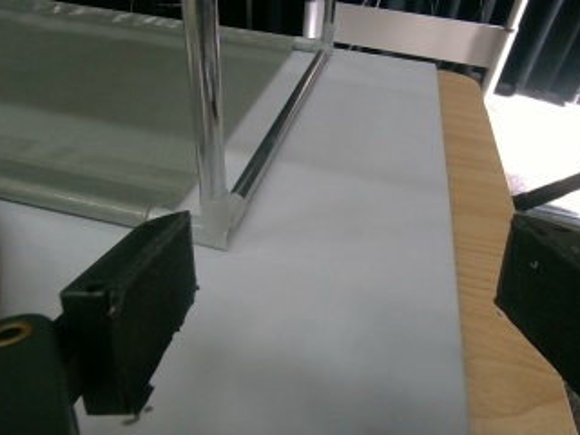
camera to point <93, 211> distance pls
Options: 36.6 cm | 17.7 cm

17.7 cm

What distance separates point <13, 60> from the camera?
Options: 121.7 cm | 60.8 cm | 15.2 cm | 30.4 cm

30.4 cm

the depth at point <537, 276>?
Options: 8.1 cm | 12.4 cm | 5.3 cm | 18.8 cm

8.1 cm

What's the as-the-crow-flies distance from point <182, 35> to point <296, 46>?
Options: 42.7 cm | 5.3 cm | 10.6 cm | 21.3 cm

10.6 cm

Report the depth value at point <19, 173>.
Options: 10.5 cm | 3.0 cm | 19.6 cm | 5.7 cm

19.6 cm

